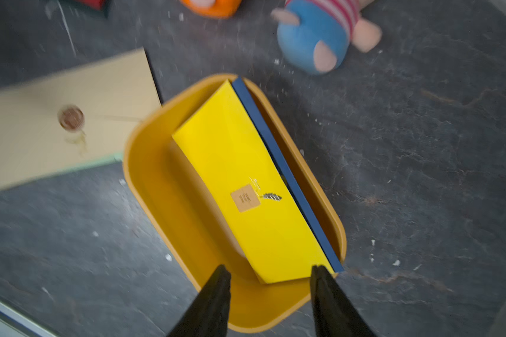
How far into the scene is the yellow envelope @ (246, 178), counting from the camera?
Depth: 220 millimetres.

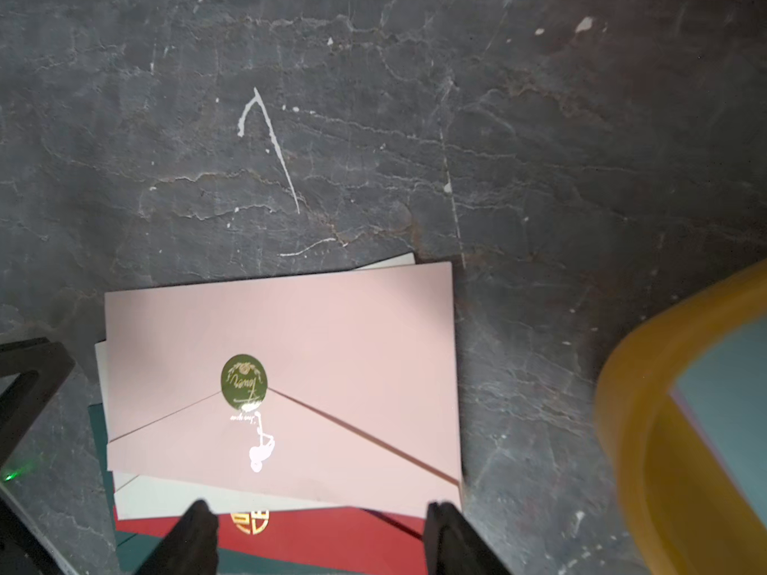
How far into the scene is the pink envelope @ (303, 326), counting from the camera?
Depth: 200 millimetres.

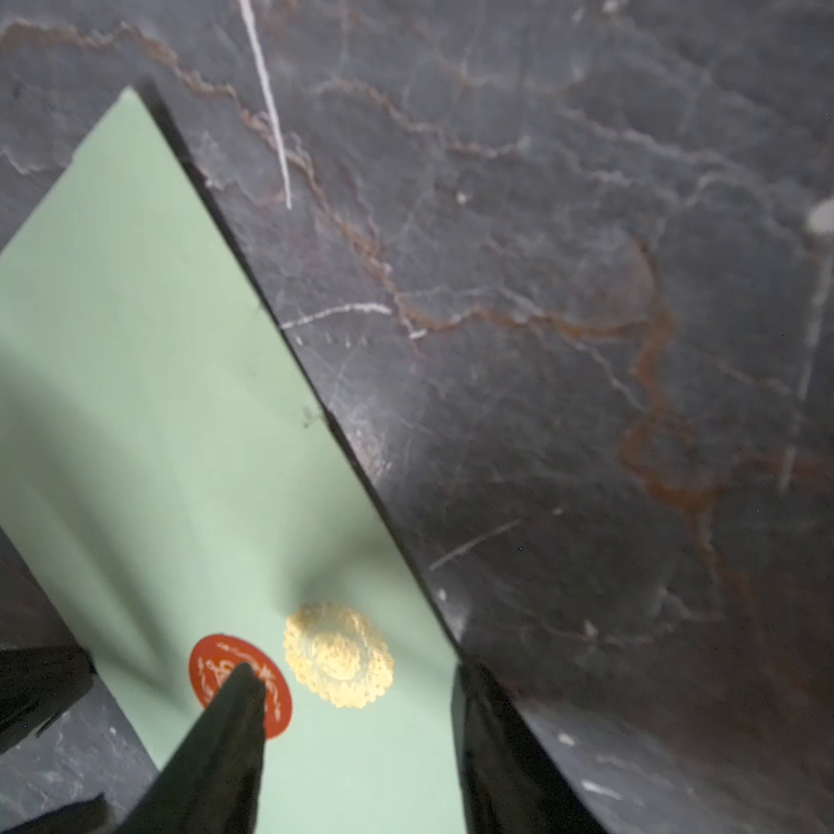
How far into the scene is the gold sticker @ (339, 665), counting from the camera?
Depth: 105 millimetres.

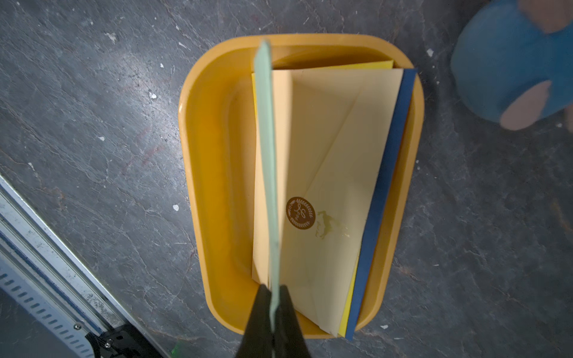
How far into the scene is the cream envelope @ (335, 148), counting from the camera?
Depth: 144 millimetres.

